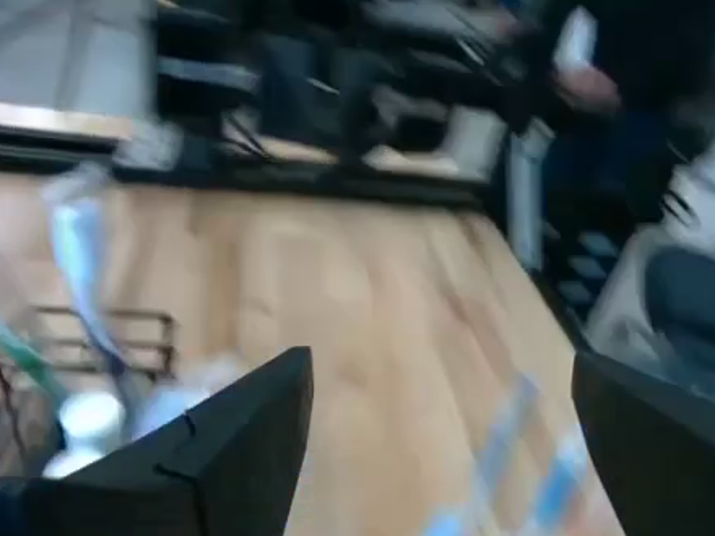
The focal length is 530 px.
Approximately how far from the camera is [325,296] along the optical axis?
554mm

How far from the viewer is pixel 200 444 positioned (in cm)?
6.7

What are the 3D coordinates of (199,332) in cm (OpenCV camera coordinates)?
(-13.9, 5.7, 47.5)

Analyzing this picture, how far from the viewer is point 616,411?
8.5 cm

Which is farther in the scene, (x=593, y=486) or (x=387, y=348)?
(x=387, y=348)

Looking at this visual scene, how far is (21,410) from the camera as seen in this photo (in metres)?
0.368

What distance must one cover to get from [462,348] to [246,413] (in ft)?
1.532

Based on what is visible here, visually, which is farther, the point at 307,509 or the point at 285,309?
the point at 285,309

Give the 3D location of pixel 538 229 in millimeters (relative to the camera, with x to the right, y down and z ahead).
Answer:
(289, -60, 823)

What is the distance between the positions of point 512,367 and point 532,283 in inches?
7.19

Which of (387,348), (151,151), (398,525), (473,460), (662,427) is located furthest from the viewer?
(151,151)

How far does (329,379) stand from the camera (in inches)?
17.90

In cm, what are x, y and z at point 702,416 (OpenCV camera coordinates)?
(5.0, 2.1, 7.1)

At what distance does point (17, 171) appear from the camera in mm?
649

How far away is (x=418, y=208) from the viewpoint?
2.574 feet

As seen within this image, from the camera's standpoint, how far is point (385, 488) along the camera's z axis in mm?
372

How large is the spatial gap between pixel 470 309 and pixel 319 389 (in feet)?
0.722

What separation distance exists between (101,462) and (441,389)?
1.397ft

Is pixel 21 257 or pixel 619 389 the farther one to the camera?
pixel 21 257

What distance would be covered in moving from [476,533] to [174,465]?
34.8 cm

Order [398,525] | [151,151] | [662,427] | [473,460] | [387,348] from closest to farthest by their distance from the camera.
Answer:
[662,427]
[398,525]
[473,460]
[387,348]
[151,151]

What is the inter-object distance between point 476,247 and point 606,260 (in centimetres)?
30.5

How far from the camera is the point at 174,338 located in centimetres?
46.1
